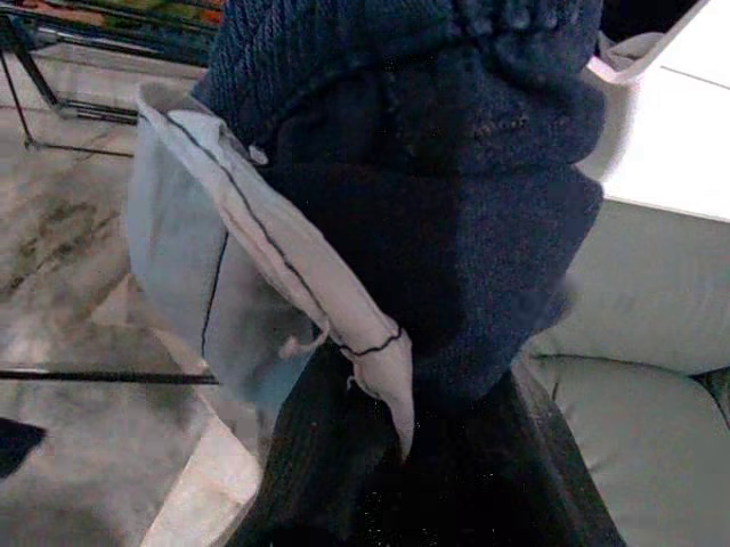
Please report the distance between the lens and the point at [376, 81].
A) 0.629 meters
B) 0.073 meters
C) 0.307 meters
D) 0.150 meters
B
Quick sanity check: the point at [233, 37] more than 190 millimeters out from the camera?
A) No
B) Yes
A
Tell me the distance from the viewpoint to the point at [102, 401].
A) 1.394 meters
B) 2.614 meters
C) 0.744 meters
C
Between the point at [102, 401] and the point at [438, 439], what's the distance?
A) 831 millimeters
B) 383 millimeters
A
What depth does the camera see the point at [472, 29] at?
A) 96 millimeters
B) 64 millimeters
B
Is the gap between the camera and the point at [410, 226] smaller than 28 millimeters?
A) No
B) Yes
A
